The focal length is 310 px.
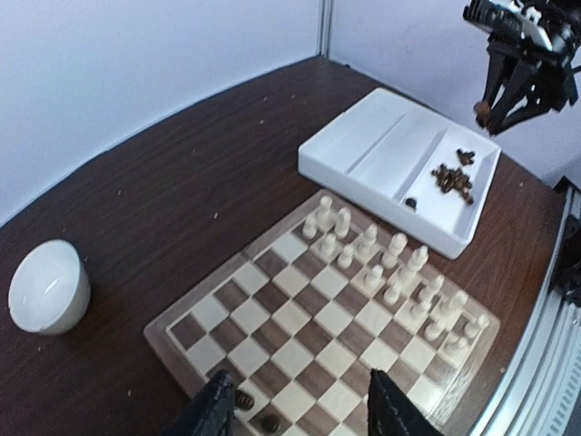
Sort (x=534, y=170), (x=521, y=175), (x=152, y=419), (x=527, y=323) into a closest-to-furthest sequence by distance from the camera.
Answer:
(x=152, y=419), (x=527, y=323), (x=521, y=175), (x=534, y=170)

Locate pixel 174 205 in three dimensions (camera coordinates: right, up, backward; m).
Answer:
(-0.178, 0.031, -0.416)

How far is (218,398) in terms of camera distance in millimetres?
74

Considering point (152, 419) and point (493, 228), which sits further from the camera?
point (493, 228)

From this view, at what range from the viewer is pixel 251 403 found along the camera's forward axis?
0.809ft

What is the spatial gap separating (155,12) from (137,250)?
16.80 inches

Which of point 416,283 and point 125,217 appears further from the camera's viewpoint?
point 125,217

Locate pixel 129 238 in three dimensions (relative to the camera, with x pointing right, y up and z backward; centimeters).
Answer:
(-23.4, -1.5, -38.0)

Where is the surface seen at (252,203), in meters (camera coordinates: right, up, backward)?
(-0.063, 0.032, -0.421)

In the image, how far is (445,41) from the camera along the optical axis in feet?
1.756

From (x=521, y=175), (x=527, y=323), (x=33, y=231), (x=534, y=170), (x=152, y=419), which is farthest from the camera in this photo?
(x=534, y=170)

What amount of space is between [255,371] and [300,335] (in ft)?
0.186

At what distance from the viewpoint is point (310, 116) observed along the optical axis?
0.552 metres

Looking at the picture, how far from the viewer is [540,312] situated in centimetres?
32.0

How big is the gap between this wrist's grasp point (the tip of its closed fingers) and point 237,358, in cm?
20.4

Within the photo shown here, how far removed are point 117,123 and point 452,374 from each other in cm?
66.6

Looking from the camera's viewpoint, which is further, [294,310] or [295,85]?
[295,85]

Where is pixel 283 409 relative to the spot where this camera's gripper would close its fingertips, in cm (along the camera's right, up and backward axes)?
(-1.4, -11.3, -15.3)

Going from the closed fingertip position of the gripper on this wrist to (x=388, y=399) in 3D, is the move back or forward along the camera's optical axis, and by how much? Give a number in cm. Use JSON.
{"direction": "back", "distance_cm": 2.1}

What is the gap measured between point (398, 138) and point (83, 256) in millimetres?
548

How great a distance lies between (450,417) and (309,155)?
375 millimetres

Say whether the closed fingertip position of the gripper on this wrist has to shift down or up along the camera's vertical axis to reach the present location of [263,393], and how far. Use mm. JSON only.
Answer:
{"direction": "down", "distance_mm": 101}

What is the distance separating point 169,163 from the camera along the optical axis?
46.9 cm

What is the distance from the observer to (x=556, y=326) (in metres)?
0.305

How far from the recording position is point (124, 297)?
0.329m

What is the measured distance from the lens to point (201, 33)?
1.690 ft

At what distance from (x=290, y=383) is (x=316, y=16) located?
2.729 ft
